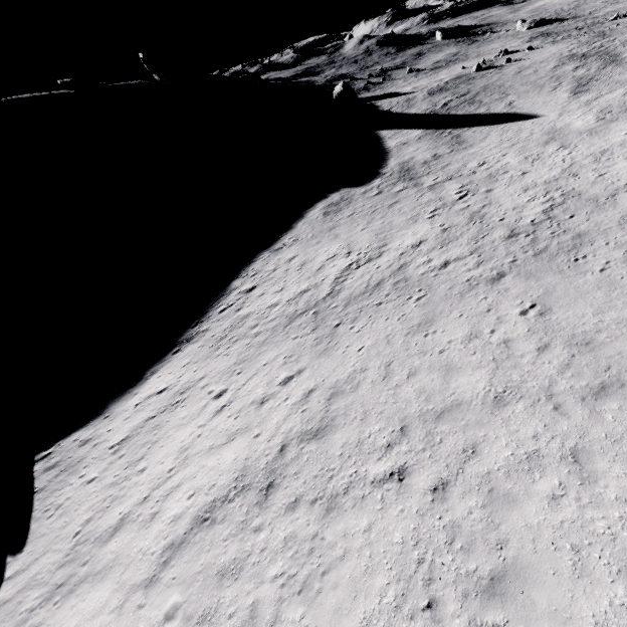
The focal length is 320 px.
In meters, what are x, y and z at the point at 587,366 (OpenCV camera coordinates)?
(7.97, 1.54, 9.32)

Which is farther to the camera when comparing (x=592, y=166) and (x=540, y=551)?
(x=592, y=166)

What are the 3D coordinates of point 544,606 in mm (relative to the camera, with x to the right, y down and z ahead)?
(4280, 5440, 5950)

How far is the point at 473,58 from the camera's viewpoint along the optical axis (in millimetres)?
68738

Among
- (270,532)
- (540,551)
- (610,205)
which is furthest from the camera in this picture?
(610,205)

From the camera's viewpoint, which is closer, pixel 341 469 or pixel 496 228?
pixel 341 469

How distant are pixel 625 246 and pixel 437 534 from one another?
13.5 meters

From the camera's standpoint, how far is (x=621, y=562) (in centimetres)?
604

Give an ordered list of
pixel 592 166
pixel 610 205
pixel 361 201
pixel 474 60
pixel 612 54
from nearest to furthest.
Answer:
pixel 610 205, pixel 592 166, pixel 361 201, pixel 612 54, pixel 474 60

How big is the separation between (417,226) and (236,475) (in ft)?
57.2

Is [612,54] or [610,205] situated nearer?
[610,205]

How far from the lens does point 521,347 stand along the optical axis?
1067 centimetres

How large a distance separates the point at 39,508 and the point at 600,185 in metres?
30.9

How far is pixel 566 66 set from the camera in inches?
1483

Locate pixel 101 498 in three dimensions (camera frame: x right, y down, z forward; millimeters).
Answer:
(-8148, 7133, 12422)

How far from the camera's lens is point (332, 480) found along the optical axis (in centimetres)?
949

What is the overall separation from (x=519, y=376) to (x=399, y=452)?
14.5 ft

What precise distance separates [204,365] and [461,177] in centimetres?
2361

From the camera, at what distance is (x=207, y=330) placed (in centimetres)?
1985

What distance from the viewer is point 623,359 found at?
9115mm

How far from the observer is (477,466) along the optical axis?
8282 millimetres

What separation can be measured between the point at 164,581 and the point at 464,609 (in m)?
7.88

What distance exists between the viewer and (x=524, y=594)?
6170 millimetres
